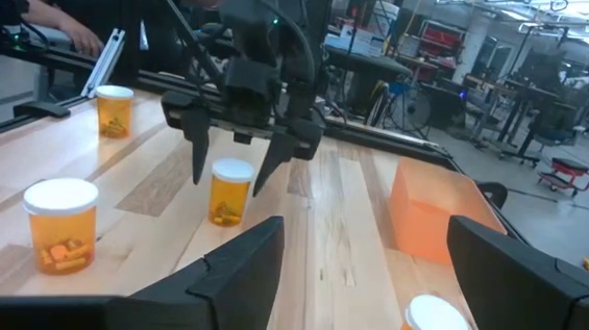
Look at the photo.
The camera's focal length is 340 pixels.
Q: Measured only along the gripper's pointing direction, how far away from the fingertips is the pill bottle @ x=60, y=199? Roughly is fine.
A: 13 cm
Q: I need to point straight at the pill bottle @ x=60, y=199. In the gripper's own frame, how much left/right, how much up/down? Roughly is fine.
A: 22 cm to the left, 5 cm down
